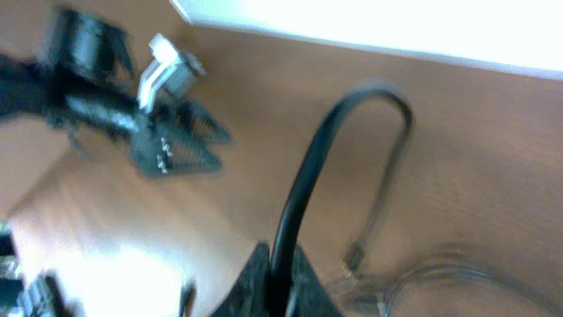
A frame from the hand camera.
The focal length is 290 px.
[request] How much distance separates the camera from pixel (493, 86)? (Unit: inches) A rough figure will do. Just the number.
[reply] 16
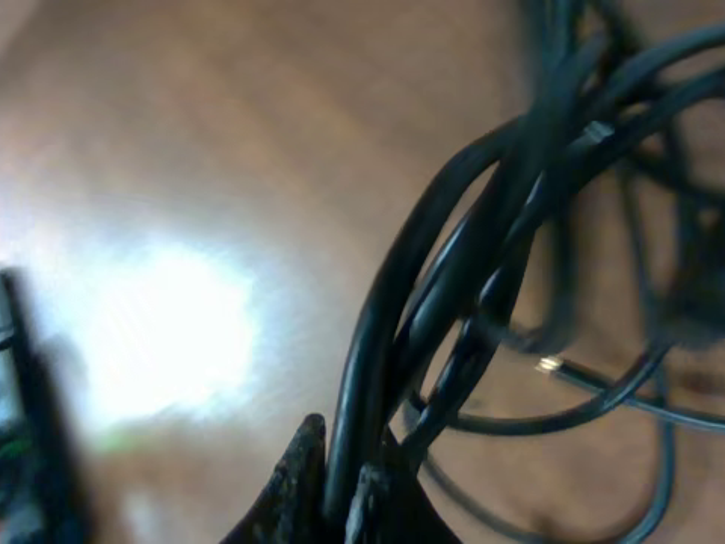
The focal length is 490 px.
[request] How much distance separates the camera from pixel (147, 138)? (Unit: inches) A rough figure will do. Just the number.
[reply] 16
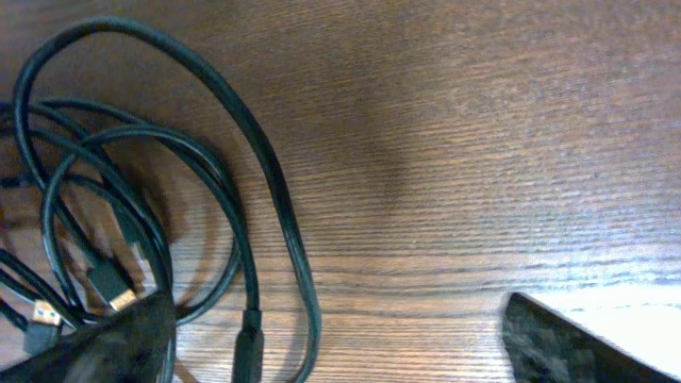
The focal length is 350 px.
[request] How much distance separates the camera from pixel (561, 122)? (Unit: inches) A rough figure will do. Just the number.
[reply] 5
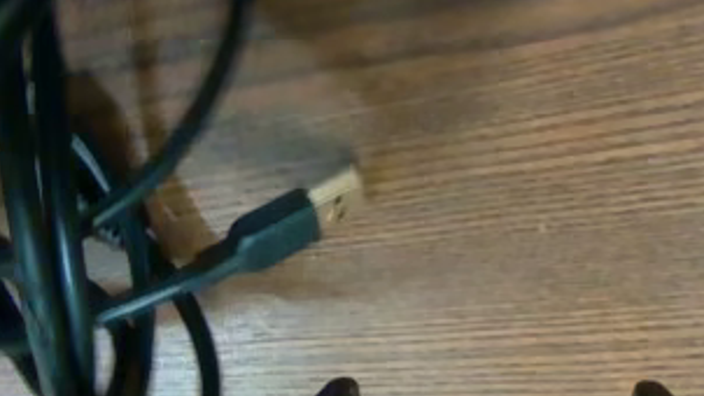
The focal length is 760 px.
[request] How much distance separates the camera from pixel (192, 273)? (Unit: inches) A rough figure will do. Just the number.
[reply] 8
